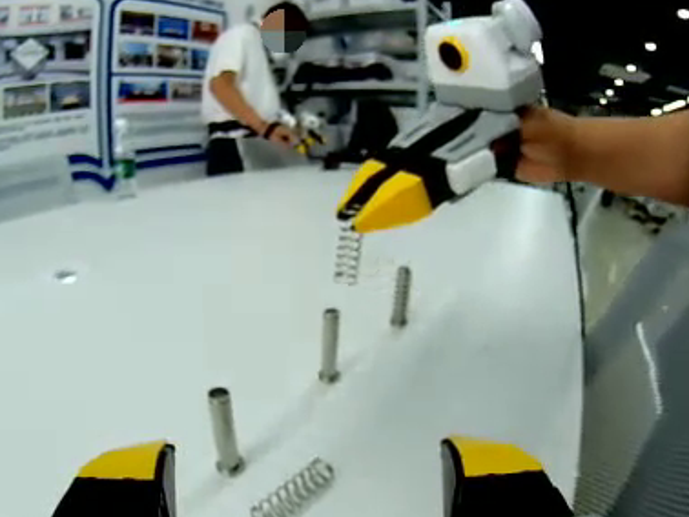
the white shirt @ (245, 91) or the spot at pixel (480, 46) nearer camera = The spot at pixel (480, 46)
